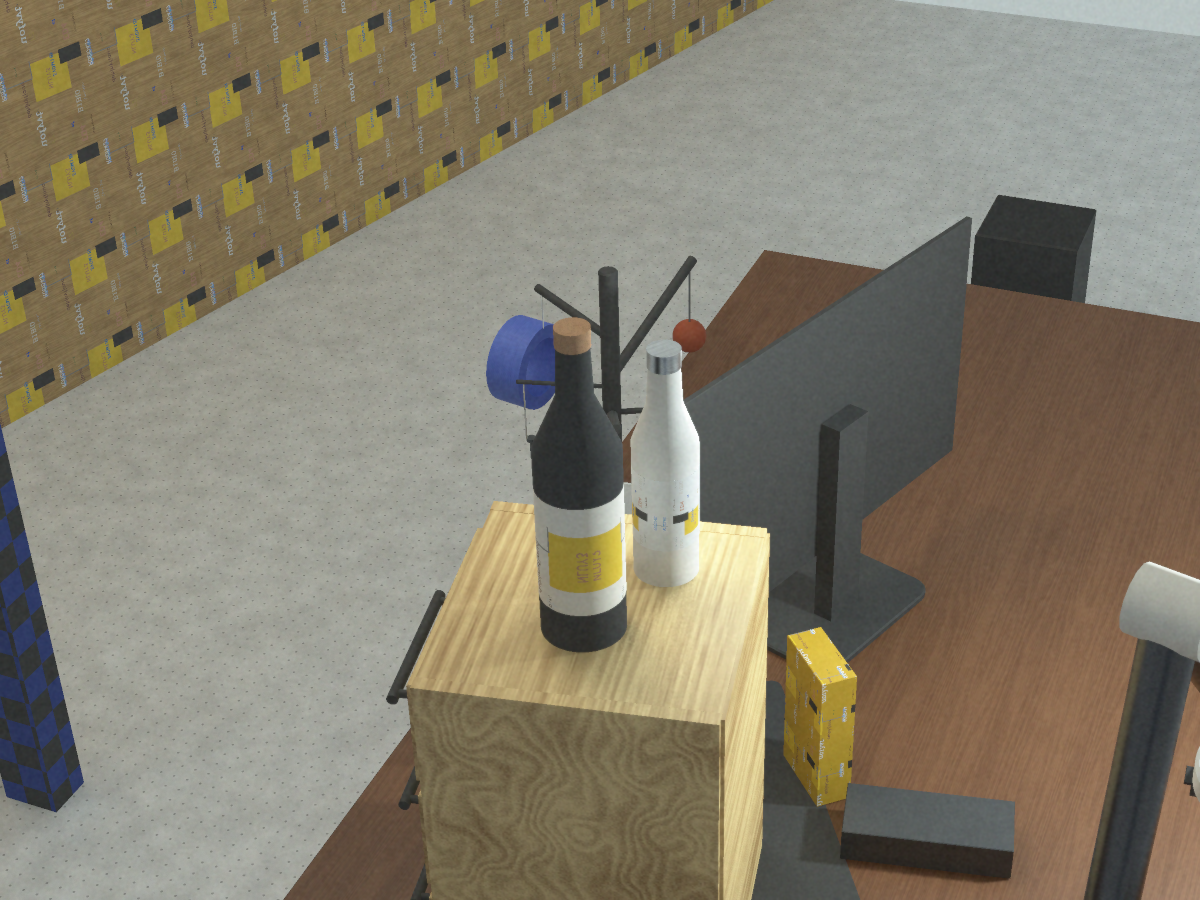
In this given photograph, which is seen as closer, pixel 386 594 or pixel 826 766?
pixel 826 766

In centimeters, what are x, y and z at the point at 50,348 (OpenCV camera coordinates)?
(-120.6, -22.3, 429.1)

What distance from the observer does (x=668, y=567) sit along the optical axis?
68.72 inches

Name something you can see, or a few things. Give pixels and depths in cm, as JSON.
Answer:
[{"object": "box", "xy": [928, 830], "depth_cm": 199.7}]

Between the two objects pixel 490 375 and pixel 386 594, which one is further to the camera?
pixel 386 594

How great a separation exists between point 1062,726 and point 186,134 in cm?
285.0

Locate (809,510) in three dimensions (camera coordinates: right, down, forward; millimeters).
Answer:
(241, 70, 2252)

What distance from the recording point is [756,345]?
2.901 m

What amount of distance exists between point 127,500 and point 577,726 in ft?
8.395

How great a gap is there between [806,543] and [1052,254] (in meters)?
1.866

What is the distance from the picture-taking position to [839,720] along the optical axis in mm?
2028

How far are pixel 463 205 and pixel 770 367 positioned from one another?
3.121 meters

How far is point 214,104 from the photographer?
4.455 metres

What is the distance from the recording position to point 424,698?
1654 mm

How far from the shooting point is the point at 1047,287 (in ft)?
13.072

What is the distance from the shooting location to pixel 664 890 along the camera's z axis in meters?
1.719

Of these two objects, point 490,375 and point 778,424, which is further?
point 490,375

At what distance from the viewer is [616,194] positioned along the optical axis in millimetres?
5130
